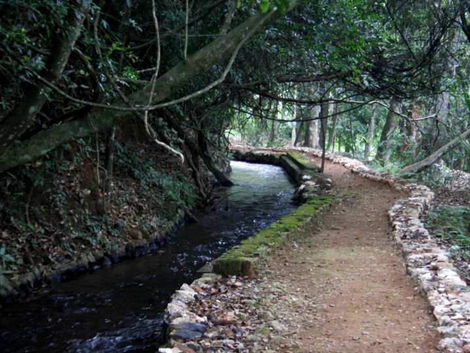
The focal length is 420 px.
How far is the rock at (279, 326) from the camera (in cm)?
370.3
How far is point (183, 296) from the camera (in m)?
4.180
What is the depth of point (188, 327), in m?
3.561
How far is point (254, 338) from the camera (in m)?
3.475
